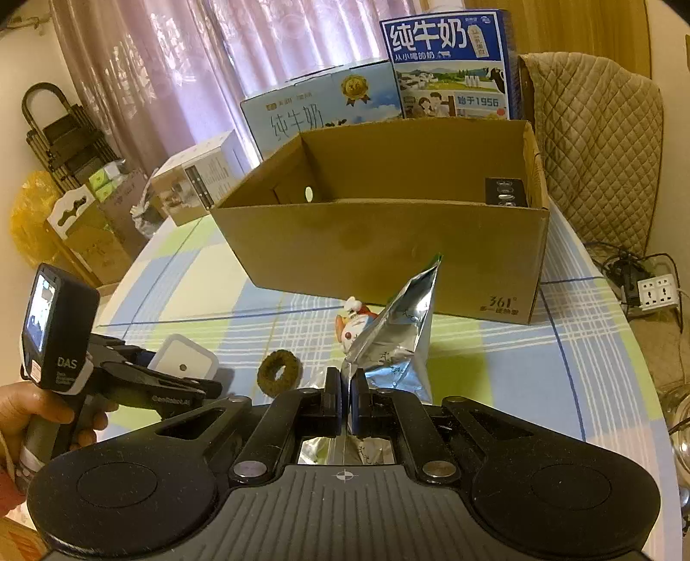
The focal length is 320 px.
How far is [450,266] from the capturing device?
25.9 cm

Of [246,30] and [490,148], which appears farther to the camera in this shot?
[246,30]

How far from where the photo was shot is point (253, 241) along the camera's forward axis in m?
0.341

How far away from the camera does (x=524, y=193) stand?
28.2cm

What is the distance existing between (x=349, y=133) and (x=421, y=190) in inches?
5.23

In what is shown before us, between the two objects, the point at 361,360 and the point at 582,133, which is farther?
the point at 582,133

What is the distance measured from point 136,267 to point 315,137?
454mm

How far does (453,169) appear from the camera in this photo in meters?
0.397

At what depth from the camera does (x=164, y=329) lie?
0.418 metres

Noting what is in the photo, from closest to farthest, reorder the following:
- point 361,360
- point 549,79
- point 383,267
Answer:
1. point 361,360
2. point 383,267
3. point 549,79

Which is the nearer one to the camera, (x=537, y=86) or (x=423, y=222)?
(x=423, y=222)

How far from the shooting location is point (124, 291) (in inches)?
21.02

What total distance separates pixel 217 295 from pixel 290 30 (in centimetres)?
132.3

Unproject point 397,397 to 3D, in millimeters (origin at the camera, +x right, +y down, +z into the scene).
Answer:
(15, 29, 91)

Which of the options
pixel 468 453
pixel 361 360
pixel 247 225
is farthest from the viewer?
pixel 247 225

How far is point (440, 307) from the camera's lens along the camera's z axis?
305 mm

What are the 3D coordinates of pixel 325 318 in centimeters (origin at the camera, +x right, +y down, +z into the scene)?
(-2.1, 2.1, 35.2)

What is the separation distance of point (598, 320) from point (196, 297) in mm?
512

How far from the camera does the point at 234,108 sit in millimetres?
1305

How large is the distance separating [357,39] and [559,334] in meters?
1.408

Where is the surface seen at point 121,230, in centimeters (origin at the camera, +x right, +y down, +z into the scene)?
(-88.5, -27.1, 103.8)

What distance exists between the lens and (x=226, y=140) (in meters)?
0.570

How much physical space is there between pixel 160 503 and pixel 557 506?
0.071 m
